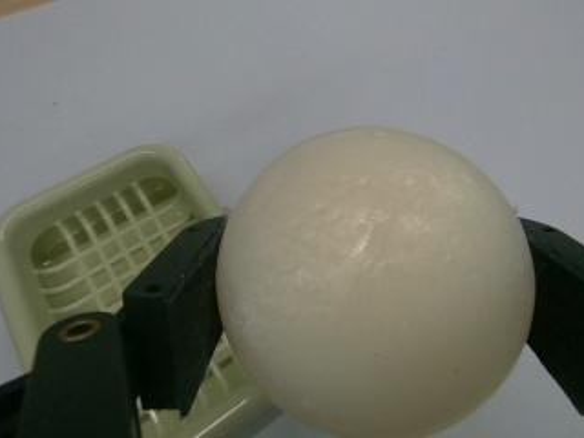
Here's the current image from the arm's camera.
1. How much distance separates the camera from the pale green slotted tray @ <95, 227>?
That's 7.2 inches.
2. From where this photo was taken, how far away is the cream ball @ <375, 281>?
I'd say 2.6 inches.
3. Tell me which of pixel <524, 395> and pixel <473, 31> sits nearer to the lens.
It's pixel <524, 395>.
